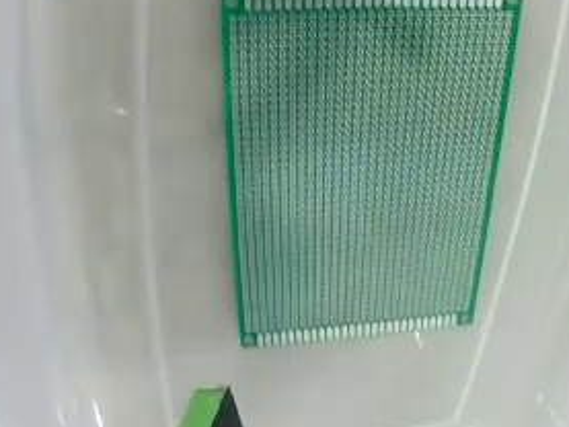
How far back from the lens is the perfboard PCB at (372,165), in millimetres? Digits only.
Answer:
217
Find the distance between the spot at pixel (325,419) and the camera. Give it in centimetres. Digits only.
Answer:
27.6
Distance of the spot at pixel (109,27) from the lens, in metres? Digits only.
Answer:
0.186
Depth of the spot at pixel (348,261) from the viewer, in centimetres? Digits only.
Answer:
23.5
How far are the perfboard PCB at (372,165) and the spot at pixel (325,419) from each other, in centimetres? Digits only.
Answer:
11.1
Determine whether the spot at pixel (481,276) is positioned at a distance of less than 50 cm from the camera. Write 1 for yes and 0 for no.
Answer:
1
